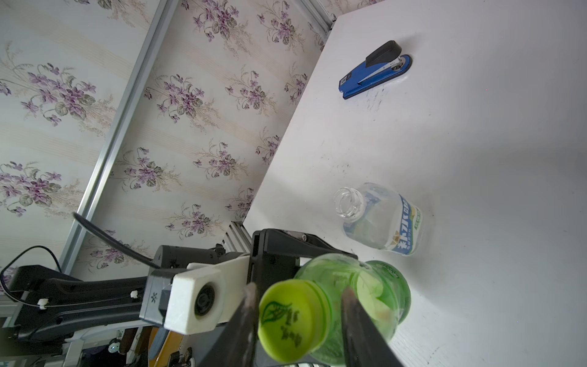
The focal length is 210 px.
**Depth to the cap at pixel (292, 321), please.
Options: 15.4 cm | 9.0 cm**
9.0 cm

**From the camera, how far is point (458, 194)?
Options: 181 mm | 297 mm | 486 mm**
297 mm

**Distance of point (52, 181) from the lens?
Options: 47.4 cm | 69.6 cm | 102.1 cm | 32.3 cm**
47.4 cm

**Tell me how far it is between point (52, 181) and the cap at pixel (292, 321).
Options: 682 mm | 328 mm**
682 mm

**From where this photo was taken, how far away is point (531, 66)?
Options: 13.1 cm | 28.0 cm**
28.0 cm

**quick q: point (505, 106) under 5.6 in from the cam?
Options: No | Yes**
No

